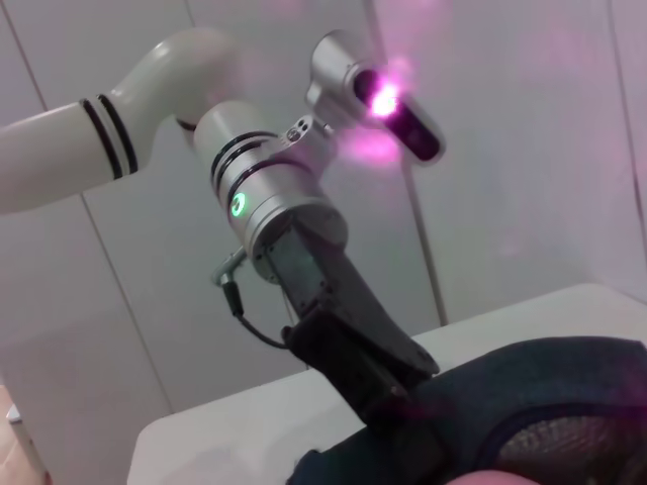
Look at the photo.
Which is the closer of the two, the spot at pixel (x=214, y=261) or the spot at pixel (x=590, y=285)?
The spot at pixel (x=590, y=285).
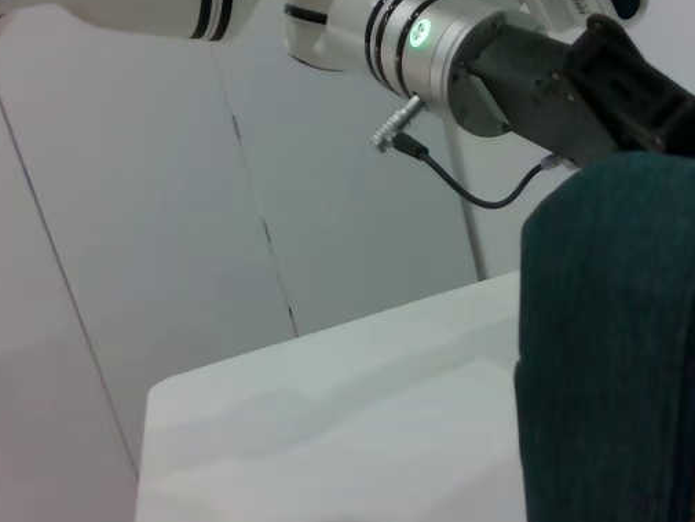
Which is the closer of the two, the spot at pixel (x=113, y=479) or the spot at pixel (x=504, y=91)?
The spot at pixel (x=504, y=91).
